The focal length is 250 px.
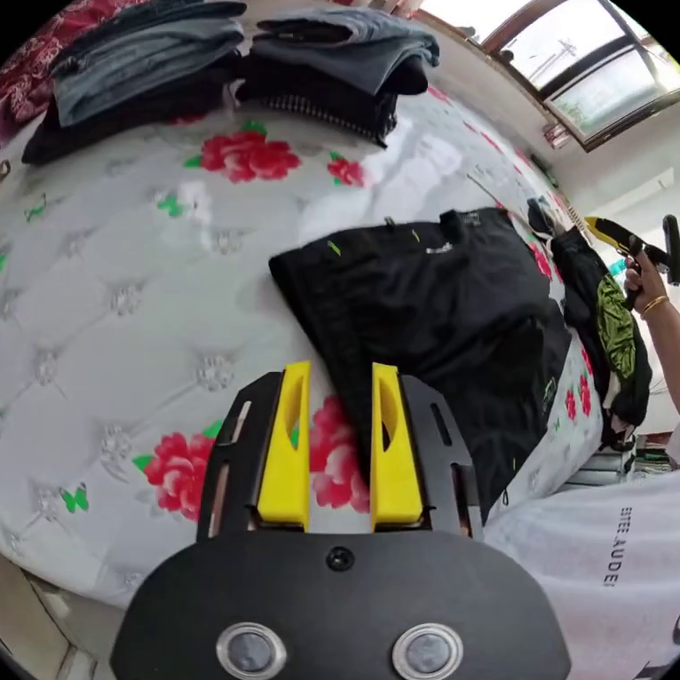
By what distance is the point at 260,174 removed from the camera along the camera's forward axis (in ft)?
1.452

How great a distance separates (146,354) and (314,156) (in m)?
0.550

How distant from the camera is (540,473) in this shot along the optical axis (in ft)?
1.621

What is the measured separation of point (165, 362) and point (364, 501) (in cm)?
35.4

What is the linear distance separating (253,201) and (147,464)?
462mm

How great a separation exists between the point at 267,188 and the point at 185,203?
0.526 ft

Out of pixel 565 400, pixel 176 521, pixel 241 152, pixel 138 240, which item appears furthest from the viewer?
pixel 565 400

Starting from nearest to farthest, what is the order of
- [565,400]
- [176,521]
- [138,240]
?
1. [176,521]
2. [138,240]
3. [565,400]

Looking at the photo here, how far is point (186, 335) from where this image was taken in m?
0.314

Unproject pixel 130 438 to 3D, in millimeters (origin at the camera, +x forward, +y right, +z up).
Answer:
(246, -283, -122)

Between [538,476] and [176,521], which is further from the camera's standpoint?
[538,476]

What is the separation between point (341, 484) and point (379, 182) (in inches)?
25.98

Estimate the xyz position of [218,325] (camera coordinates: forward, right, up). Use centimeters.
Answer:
(33.4, -17.4, 2.4)

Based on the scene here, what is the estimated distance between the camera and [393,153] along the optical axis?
2.104 feet

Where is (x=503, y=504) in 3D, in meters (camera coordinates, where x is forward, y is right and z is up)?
(0.420, 0.386, -0.376)

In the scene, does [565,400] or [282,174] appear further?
[565,400]

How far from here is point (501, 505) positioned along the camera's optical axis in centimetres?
41.6

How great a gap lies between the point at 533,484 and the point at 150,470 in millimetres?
844

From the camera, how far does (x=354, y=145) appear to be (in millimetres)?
584

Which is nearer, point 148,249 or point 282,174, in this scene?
point 148,249

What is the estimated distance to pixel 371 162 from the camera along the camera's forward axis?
58.2 cm

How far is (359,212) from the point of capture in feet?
1.635

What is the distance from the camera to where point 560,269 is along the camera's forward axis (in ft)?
3.069
